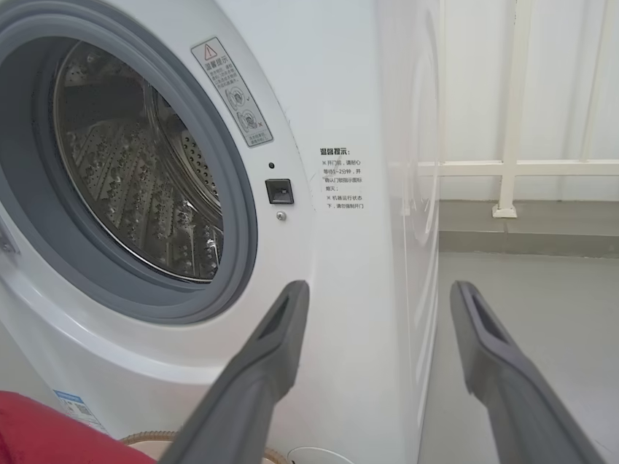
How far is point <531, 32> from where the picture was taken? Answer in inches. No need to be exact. 37 inches
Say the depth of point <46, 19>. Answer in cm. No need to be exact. 33 centimeters
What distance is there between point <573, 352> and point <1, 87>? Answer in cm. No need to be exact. 96 centimeters
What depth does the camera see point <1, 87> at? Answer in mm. 403 millimeters
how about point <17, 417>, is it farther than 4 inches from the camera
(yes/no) yes
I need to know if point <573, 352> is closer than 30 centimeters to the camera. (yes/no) no
